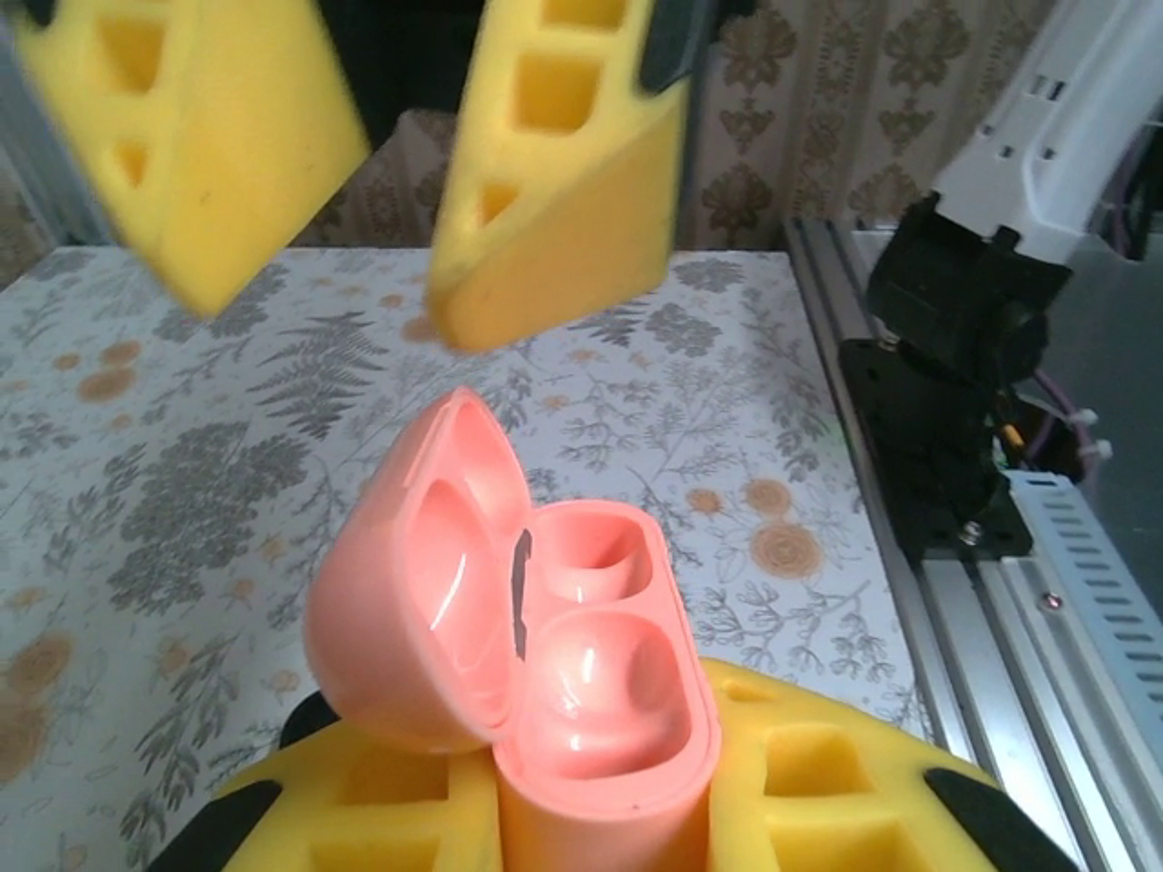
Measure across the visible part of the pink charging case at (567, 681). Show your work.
Actual size ≈ 4.2 cm
Edge pixels: (366, 496), (706, 810)
Apparent size = √((706 − 366)² + (810 − 496)²) = 463 px
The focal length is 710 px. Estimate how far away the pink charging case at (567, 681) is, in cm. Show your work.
Distance from the camera = focal length × actual size / apparent size = 710 × 4.2 / 463 = 6.4 cm
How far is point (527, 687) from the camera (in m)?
0.070
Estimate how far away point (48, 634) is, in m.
0.366
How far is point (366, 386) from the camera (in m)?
0.517
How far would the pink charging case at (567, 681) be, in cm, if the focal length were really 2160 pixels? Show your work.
Distance from the camera = focal length × actual size / apparent size = 2160 × 4.2 / 463 = 19.6 cm
